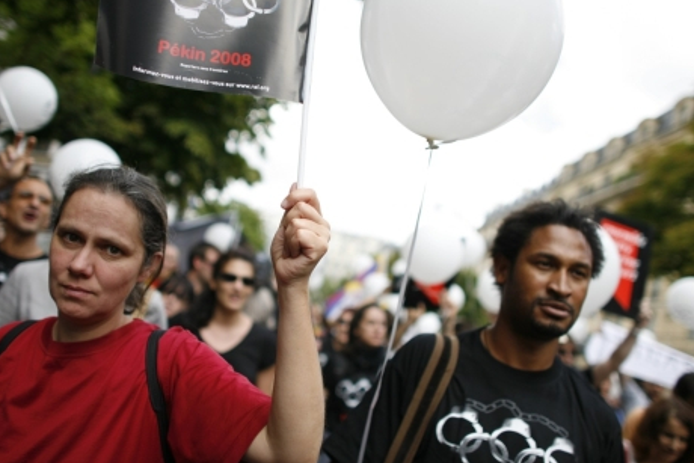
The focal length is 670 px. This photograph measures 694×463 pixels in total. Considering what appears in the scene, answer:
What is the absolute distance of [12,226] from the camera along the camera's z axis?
11.5ft

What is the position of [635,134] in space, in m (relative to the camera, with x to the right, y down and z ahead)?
(19.75, -6.61, 46.07)

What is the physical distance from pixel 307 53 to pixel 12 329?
1.19 metres

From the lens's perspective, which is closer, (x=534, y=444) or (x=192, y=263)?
(x=534, y=444)

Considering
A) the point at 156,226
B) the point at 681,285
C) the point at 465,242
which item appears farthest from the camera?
the point at 681,285

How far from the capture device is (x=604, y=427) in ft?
7.84

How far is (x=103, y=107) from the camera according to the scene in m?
10.8

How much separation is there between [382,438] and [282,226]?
92cm

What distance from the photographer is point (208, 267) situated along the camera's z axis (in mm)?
6504

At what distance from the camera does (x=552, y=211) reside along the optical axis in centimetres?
267

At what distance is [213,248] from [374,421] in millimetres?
5100

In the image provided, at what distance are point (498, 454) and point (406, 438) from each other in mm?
302

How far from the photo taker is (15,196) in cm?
349

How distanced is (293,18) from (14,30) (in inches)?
325

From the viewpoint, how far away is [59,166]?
4616 millimetres

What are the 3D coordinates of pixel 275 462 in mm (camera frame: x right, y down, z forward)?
(-160, 514, 1507)

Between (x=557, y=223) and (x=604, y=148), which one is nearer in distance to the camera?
(x=557, y=223)

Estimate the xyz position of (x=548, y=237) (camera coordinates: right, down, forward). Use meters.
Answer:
(0.77, 0.02, 2.58)

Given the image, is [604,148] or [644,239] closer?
[644,239]

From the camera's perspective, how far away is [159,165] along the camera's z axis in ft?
38.8

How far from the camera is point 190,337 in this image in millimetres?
1860

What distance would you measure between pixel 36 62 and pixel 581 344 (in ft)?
41.1

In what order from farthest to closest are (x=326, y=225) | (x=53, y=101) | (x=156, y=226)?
(x=53, y=101), (x=156, y=226), (x=326, y=225)
